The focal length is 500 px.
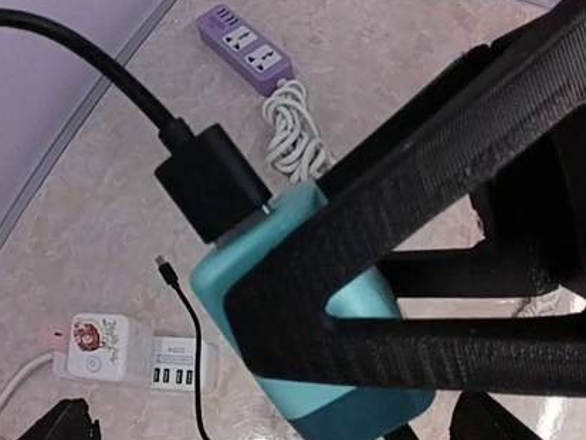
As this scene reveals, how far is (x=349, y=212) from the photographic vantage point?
7.0cm

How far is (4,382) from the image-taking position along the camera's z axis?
1.537 ft

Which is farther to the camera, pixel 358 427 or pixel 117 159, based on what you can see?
pixel 117 159

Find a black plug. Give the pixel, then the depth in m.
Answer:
(214,176), 0.087 m

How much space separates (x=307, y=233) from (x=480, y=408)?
0.05 m

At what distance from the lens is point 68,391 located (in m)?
0.46

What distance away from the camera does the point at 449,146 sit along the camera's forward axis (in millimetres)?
64

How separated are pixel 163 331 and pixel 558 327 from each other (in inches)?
17.86

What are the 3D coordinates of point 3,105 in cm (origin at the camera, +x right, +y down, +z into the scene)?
(-34.3, -13.1, 51.5)

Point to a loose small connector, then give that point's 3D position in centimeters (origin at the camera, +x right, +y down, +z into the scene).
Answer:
(161, 261), at (-13.7, 4.5, 51.2)

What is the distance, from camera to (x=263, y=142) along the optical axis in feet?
1.84

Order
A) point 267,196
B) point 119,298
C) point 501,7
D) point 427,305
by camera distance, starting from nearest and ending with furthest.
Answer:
point 267,196
point 427,305
point 119,298
point 501,7

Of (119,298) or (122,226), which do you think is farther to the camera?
(122,226)

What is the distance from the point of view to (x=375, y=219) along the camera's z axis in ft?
0.22

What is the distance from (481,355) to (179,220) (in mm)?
488

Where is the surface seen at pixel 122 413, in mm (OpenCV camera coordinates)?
(-163, 192, 447)

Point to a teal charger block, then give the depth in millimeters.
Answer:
(338, 415), 83 millimeters

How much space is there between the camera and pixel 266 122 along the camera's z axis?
573 millimetres

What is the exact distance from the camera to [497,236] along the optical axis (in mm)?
121

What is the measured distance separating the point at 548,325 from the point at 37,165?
2.131 ft
